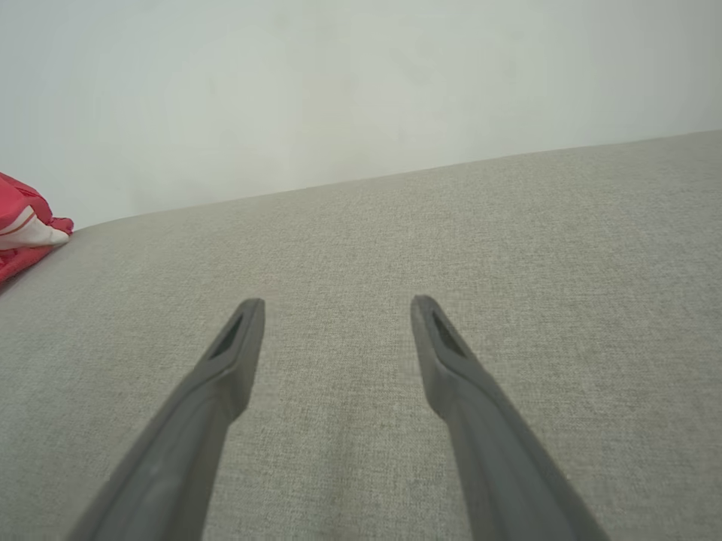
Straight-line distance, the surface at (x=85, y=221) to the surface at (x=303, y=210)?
686 mm.

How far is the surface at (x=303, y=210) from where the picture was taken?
375 mm.

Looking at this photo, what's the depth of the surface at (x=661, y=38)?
441 mm.

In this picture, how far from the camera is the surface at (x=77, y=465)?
184 mm.

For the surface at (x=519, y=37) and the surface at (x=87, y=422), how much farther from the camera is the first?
270 mm.

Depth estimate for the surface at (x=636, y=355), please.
159 mm.

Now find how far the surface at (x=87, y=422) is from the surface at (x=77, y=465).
26 mm.

